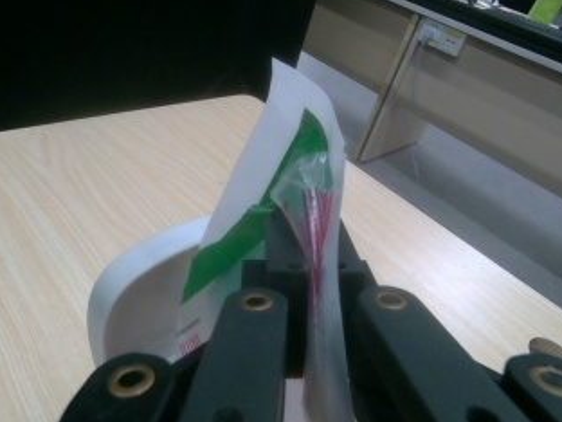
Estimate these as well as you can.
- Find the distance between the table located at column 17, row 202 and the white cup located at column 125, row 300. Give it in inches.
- Straight line: 12.3 inches.
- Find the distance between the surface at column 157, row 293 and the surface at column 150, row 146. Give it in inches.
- Straight line: 15.4 inches.
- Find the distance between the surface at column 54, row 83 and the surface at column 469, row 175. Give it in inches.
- Straight line: 78.5 inches.
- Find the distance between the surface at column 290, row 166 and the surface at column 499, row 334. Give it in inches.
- Straight line: 14.8 inches.
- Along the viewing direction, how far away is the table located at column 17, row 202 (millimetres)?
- Roughly 357 millimetres from the viewpoint.
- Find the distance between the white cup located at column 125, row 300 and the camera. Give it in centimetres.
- Approximately 11.9 centimetres.
